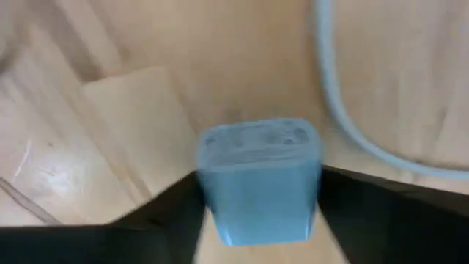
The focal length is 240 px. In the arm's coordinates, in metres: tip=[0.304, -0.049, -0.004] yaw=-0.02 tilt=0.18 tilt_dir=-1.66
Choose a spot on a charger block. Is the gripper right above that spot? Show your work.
Charger block: at (259, 176)
Where the gripper would land: (257, 173)
Gap right in the image ≈ -0.001 m
Gap up in the image ≈ 0.017 m
Image right, in the arm's axes = (cos(yaw), sin(yaw)) = (cos(-0.02), sin(-0.02)) = (1.000, -0.020)
Image up, in the arm's axes = (-sin(yaw), cos(yaw)) = (0.020, 1.000)
Move = gap right × image right + gap up × image up = -0.001 × (1.000, -0.020) + 0.017 × (0.020, 1.000) = (-0.001, 0.017) m
Target = tip + move = (0.304, -0.049) + (-0.001, 0.017) = (0.303, -0.032) m
Distance to move = √((-0.001)² + 0.017²) = 0.017 m
Lined up (within 0.02 m)? 0.017 < 0.02, so yes
